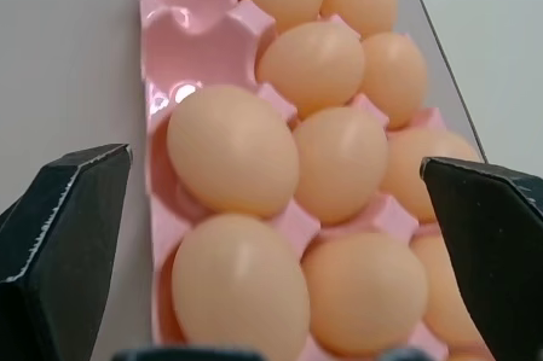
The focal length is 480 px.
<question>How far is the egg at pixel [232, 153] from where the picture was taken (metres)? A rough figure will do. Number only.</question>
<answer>0.15</answer>
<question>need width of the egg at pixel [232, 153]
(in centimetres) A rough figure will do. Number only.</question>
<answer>4</answer>
